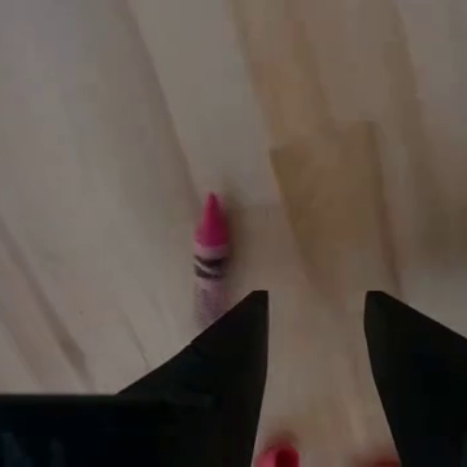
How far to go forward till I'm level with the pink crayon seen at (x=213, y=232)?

0.4 inches

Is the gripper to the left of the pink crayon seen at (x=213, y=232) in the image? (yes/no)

No

